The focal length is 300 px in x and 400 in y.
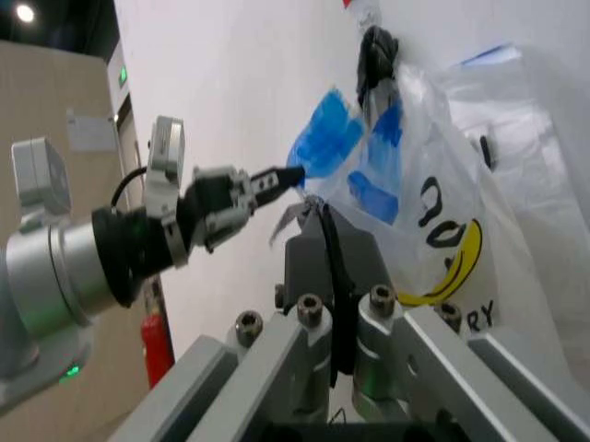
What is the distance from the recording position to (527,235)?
0.929ft

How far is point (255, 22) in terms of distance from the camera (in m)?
0.576

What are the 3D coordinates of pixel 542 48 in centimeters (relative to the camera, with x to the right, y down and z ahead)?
(26.2, -13.8, 31.1)

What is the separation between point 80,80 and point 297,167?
2.322 metres

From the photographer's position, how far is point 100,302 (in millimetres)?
244

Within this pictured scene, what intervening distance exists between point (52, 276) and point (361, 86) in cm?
37.9

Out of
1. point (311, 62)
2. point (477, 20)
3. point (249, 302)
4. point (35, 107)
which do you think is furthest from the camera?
point (35, 107)

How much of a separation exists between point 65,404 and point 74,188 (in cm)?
93.3

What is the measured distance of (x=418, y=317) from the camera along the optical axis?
0.257 ft

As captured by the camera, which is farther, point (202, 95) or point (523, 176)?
point (202, 95)

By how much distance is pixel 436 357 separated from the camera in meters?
0.068

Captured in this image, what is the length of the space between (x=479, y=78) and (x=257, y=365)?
1.191ft

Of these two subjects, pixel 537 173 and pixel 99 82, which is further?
pixel 99 82

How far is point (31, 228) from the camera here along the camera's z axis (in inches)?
9.46

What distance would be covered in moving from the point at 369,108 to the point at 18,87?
87.46 inches

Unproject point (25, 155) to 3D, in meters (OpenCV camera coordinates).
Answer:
(-0.224, -0.043, 0.248)

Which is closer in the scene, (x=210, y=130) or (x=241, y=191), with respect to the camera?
(x=241, y=191)

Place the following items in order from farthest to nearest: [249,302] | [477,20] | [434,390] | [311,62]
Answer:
[249,302]
[311,62]
[477,20]
[434,390]

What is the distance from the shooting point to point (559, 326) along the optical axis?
273mm

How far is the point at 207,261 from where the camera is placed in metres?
0.763

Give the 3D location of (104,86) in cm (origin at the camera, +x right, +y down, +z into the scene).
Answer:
(-134.9, -74.2, 212.7)

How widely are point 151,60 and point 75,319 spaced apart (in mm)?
768

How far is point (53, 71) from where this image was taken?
189.1 centimetres
